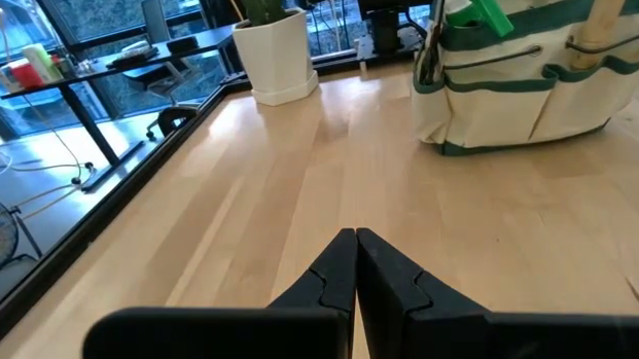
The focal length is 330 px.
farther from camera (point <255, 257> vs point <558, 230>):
Point <255, 257>.
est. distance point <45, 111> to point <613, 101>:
183.7 inches.
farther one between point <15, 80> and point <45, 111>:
Point <45, 111>.
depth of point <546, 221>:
10.3 inches.
